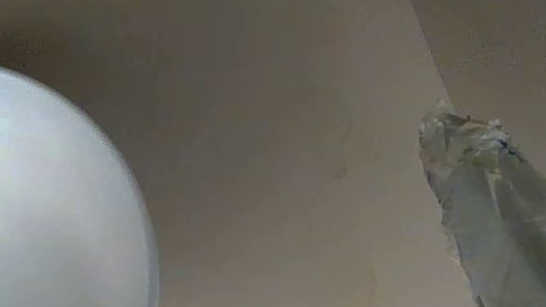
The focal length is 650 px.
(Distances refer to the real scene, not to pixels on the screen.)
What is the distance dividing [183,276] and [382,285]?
0.068 metres

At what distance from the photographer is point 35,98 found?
16.2cm

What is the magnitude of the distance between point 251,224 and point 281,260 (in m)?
0.016

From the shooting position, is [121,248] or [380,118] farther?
[380,118]

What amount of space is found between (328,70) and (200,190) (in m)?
0.074

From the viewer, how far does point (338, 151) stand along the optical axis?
9.85 inches

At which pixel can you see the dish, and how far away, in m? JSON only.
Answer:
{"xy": [21, 250], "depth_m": 0.185}

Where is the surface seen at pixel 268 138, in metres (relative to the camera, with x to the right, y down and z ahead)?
(-0.003, -0.005, 0.246)

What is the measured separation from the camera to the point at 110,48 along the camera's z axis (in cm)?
24.7

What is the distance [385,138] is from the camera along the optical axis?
0.843ft

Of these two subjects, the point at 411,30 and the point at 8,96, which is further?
the point at 411,30

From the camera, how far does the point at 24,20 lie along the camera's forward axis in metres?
0.244

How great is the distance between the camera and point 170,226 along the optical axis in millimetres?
220

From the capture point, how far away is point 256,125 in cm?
24.7

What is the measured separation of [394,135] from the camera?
258 millimetres

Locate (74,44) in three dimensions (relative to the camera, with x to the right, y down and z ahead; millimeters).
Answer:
(-77, -43, 245)
